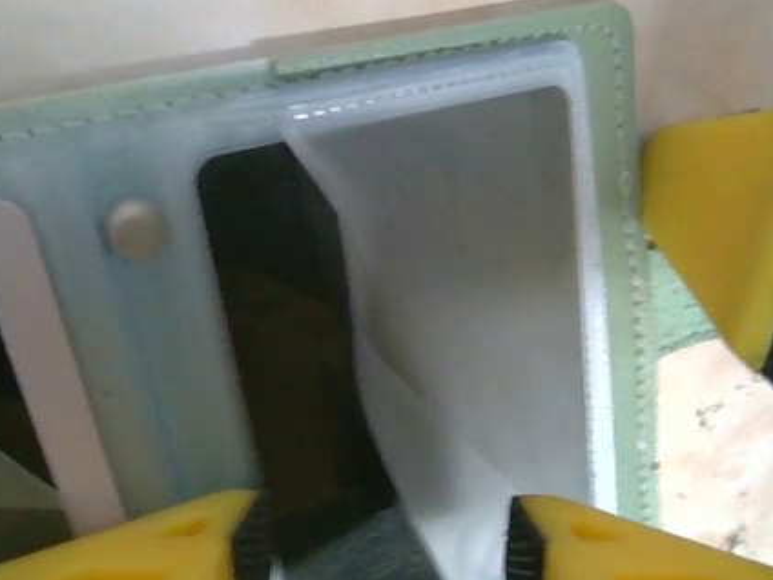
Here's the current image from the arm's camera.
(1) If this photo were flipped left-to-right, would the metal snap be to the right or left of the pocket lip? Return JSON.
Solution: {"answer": "right"}
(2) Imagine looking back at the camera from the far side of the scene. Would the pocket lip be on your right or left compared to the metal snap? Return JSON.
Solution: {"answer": "left"}
